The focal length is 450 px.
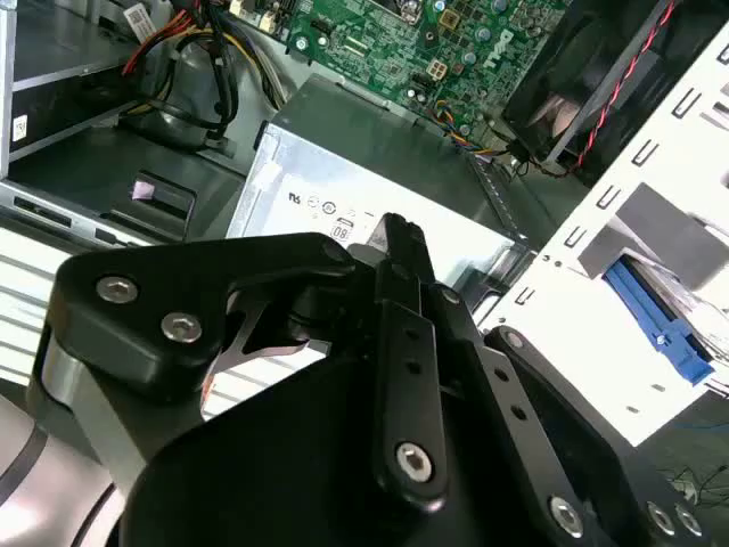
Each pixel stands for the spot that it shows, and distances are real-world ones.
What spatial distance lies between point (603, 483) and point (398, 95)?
29.0 centimetres

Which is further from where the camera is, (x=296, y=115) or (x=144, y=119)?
(x=144, y=119)

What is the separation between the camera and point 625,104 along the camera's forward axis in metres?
0.187

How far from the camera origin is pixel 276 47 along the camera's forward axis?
0.315 meters

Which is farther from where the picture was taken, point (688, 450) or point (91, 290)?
point (688, 450)

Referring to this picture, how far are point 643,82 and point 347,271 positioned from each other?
15.7cm

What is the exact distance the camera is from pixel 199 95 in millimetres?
336

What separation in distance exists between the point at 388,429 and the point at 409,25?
0.974 feet

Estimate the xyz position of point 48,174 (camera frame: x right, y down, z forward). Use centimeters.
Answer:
(-16.6, -5.1, 23.5)

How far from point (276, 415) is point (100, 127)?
1.072ft

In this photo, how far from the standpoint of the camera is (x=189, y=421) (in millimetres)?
70

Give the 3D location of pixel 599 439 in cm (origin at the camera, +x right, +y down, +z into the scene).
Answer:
(4.8, 3.4, 9.1)

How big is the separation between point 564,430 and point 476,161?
0.265 meters

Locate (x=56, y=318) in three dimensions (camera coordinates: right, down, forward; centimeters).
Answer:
(-4.8, 0.7, 7.0)

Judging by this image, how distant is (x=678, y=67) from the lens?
0.170 metres

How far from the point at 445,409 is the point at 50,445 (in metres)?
0.450

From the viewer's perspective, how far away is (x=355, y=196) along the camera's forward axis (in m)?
0.214

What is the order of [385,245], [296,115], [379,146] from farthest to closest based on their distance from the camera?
[379,146], [296,115], [385,245]

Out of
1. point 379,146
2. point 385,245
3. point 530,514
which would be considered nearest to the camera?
point 530,514

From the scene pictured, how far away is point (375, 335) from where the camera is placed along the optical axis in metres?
0.091

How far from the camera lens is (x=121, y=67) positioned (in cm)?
28.8

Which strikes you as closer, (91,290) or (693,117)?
(91,290)

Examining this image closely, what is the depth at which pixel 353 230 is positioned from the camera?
0.224m
